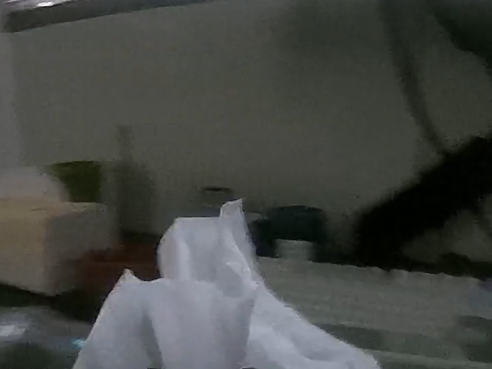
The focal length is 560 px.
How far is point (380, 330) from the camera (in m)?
0.349
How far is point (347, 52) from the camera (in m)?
0.574
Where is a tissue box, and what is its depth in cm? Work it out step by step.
Pixel: (26, 243)
Endpoints: (33, 199), (33, 291)
Apparent size = 291 − 199 = 92 px
Actual size ≈ 8.6 cm
Depth = focal length × actual size ÷ apparent size = 560 × 8.6 ÷ 92 = 52.3 cm
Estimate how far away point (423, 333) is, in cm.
34.1
